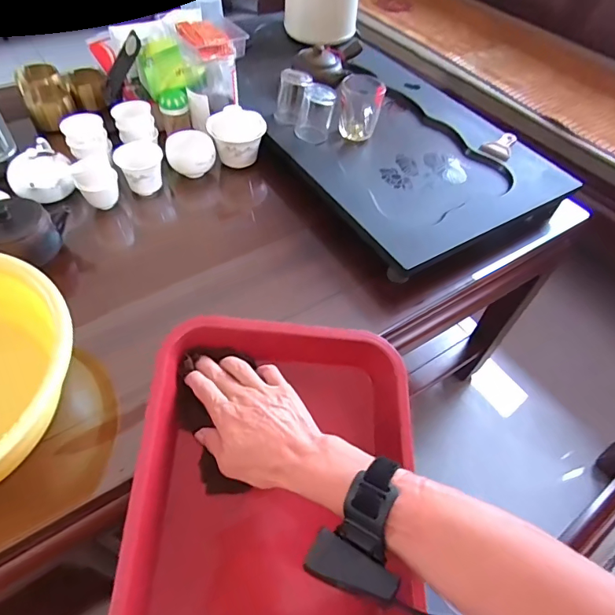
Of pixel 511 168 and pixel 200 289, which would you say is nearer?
pixel 511 168

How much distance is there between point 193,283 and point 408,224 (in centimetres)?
43.8

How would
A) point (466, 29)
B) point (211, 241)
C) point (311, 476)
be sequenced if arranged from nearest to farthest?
point (311, 476) < point (211, 241) < point (466, 29)

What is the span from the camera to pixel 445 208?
63.8cm

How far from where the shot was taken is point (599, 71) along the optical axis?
47.86 inches

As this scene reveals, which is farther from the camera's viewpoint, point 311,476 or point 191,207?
point 191,207

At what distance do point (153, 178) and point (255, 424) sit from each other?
0.434 meters

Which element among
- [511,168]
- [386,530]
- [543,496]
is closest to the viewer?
[386,530]

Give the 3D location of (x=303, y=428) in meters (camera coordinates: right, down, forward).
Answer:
(-0.004, 0.112, 0.413)

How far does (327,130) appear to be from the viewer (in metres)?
0.723

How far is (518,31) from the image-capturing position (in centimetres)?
130.3

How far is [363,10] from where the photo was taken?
1.356 m

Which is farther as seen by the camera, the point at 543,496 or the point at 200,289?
the point at 543,496

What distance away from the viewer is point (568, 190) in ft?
2.157

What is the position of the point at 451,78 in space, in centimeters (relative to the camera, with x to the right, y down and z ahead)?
(39.1, -62.1, 120.2)

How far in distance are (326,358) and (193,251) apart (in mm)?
412

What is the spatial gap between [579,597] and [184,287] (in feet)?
2.407

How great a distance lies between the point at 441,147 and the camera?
72.5cm

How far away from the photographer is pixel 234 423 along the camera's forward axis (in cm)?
41.5

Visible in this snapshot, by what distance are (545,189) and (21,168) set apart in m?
0.759

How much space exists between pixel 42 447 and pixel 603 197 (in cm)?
126.3

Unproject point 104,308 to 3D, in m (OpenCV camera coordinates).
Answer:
(-0.352, 0.002, 0.772)

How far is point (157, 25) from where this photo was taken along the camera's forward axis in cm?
68.1
